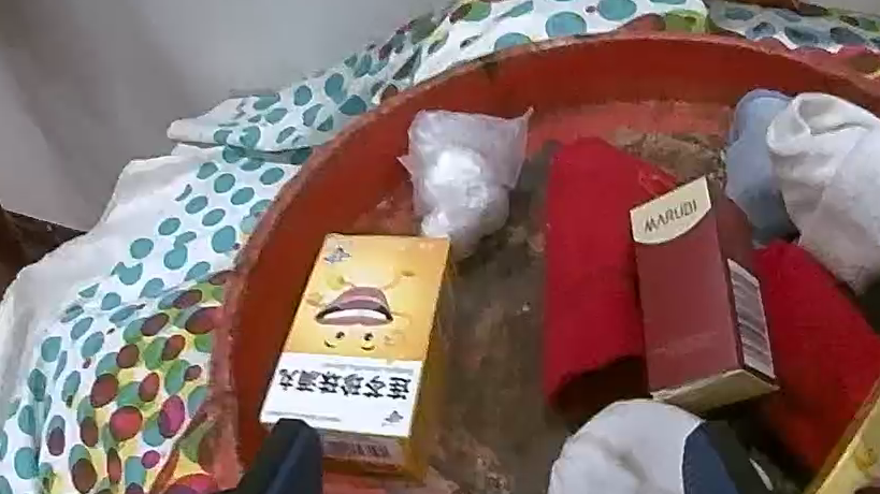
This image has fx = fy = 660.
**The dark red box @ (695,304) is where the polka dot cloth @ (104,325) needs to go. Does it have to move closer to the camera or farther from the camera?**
closer

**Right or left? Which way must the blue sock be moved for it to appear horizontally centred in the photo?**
left

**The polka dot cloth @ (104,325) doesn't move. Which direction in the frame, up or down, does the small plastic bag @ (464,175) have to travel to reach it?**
down

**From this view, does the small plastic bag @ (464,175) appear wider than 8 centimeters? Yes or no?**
no

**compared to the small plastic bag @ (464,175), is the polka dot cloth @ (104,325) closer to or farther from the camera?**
farther

